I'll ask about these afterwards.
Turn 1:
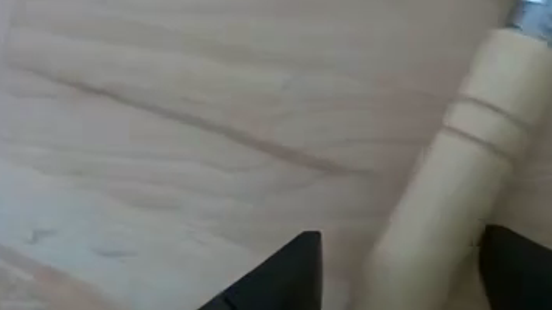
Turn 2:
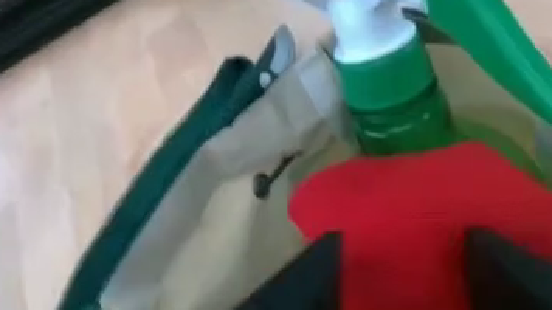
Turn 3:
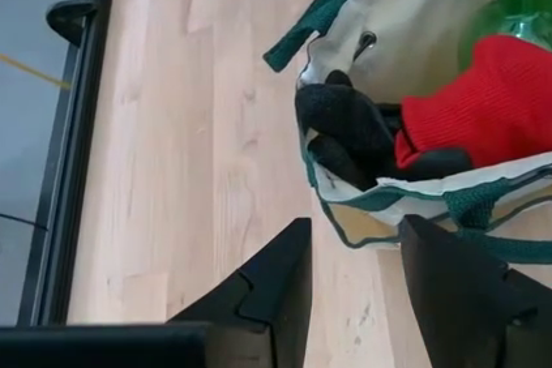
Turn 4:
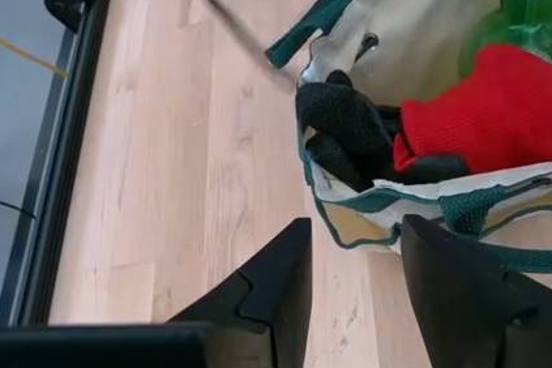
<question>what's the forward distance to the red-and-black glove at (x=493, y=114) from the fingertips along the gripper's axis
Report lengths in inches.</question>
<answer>3.8 inches</answer>
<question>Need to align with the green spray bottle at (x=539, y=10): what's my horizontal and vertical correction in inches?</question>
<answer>4.2 inches right; 2.1 inches up</answer>
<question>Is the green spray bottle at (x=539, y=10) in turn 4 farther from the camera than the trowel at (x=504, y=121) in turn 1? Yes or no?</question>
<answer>Yes</answer>
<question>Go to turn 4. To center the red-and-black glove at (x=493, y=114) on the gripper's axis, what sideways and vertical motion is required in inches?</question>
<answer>2.9 inches right; 0.3 inches up</answer>
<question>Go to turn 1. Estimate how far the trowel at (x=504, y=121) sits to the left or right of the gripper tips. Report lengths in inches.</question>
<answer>0.8 inches right</answer>
